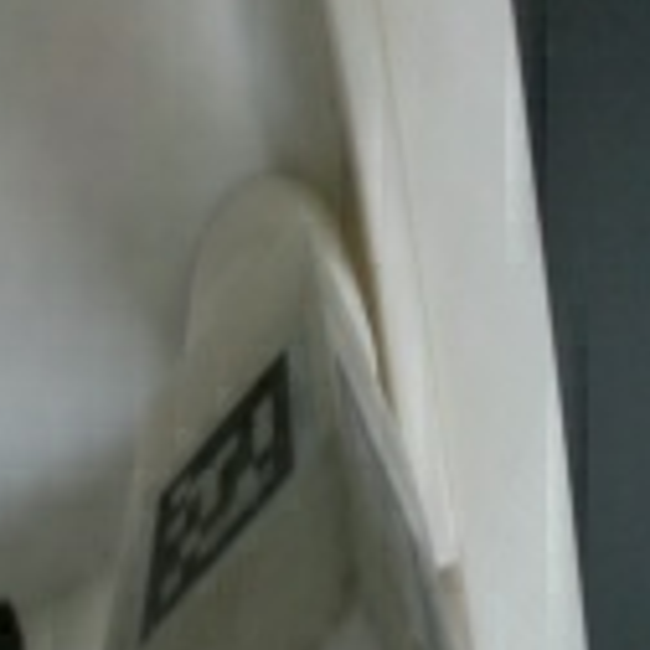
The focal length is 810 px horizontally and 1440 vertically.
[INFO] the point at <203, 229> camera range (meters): 0.16
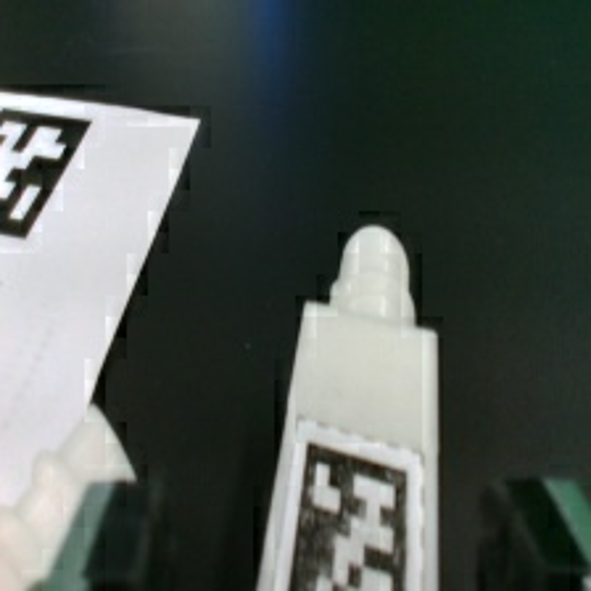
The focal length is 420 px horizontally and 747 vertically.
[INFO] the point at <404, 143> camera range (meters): 0.18
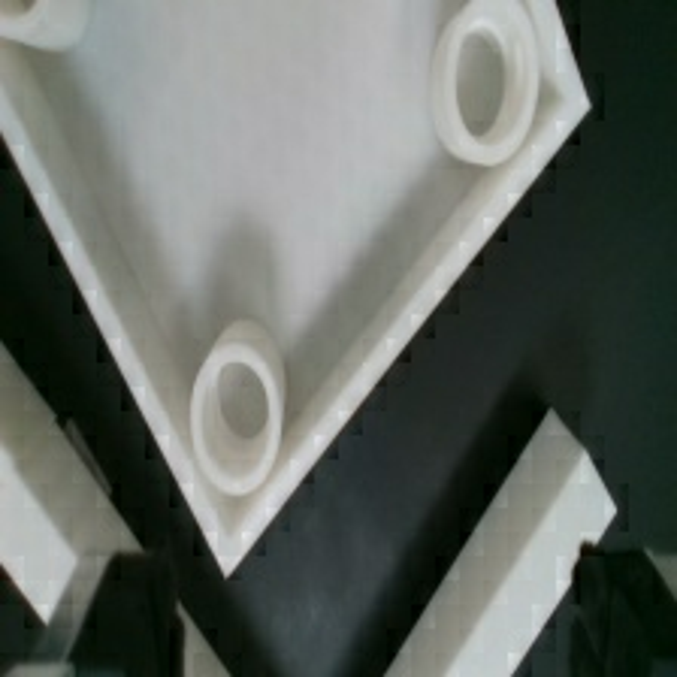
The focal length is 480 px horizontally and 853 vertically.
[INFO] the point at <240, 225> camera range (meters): 0.19
